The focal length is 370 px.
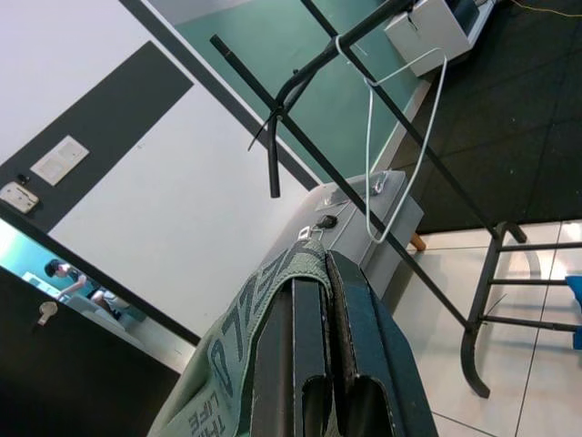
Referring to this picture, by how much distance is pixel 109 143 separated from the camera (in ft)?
3.88

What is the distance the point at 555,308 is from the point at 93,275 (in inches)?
49.94

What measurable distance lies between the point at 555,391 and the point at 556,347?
9.9cm

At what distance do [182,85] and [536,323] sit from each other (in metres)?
1.29

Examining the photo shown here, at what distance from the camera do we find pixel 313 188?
1.57m

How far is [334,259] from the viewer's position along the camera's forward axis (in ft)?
0.31

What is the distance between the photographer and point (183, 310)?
1251mm

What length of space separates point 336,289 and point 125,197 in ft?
4.07

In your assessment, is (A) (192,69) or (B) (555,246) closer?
(B) (555,246)

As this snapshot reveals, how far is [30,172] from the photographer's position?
1.06 meters

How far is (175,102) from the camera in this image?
1.31 meters

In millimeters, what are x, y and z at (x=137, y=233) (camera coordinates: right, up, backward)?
(-505, -66, -1201)

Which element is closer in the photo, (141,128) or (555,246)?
(555,246)

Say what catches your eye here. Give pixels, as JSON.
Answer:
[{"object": "lettered waistband", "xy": [240, 365]}]

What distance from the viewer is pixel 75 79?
114.9 centimetres

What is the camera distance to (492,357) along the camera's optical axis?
35.31 inches

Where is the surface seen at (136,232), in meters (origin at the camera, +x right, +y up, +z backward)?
(-0.507, -0.063, -1.200)
